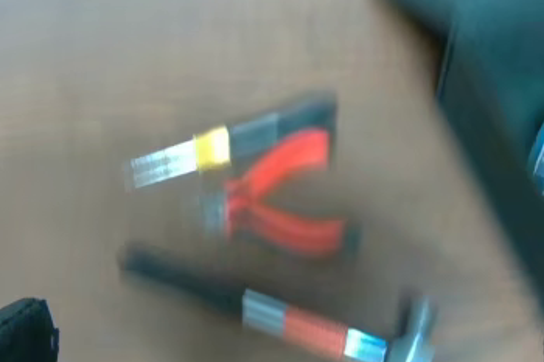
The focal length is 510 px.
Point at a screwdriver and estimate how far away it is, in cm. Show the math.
Pixel: (227, 143)
Endpoints: (126, 175), (337, 109)
Size in the image = sqrt((337 - 126)^2 + (175 - 109)^2) = 221 px
Real size ≈ 14.8 cm
Distance = focal length * real size / size in the image = 510 * 14.8 / 221 = 34.2 cm
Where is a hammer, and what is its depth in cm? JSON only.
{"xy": [397, 359], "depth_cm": 24.8}
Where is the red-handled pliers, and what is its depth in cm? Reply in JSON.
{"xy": [306, 236], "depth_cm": 30.2}
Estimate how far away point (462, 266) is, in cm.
28.6
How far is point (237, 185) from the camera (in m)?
0.320
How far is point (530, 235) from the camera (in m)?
0.261
